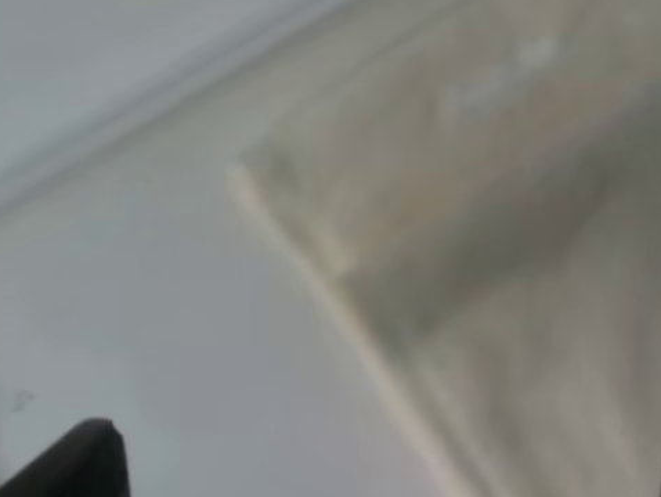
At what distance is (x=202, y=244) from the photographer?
173 mm

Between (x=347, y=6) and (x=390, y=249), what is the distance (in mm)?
51

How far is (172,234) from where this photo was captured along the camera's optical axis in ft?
0.566

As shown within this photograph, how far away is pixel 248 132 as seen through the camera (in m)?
0.172

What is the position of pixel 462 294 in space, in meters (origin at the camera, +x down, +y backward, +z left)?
(0.010, -0.179, -0.028)

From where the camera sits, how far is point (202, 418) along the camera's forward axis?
0.579ft

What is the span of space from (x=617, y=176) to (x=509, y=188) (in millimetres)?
24

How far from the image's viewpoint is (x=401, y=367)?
0.179m

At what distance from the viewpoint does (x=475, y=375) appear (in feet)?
0.595

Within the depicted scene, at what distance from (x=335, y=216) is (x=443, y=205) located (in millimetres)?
23

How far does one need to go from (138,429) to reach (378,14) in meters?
0.098

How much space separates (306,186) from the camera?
17.3 centimetres

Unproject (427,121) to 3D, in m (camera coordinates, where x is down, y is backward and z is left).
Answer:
(-0.027, -0.175, -0.020)

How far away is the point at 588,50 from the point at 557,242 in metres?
0.041

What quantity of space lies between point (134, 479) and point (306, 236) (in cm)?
6.1

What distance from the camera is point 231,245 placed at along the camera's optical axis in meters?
0.173

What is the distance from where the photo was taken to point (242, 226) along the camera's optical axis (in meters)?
0.173

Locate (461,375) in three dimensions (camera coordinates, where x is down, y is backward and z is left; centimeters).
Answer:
(2.7, -18.1, -2.8)
